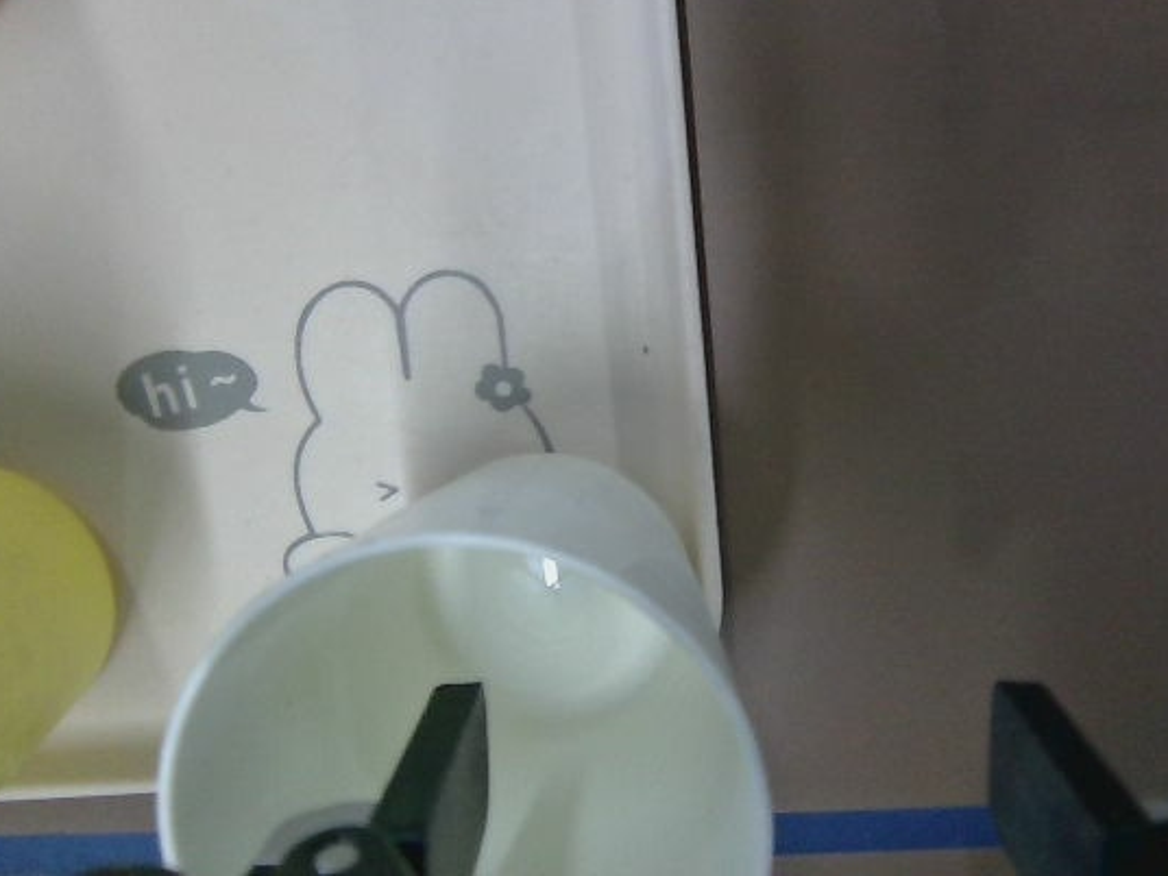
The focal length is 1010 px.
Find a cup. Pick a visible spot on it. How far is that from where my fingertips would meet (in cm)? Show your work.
Where the fingertips would meet: pixel (750, 719), depth ≈ 16.0 cm
Cup: pixel (532, 580), depth ≈ 20.9 cm
Ahead = object depth - fingertip depth = 20.9 - 16.0 = 4.9 cm
Right of the fingertips ≈ -4.1 cm
Down from the fingertips ≈ -1.1 cm
Straight-line distance = sqrt(ahead^2 + right^2 + down^2) = sqrt(4.9^2 + (-4.1)^2 + (-1.1)^2) = 6.5 cm
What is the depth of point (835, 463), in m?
0.206
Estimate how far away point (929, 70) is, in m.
0.193
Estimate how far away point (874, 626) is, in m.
0.212
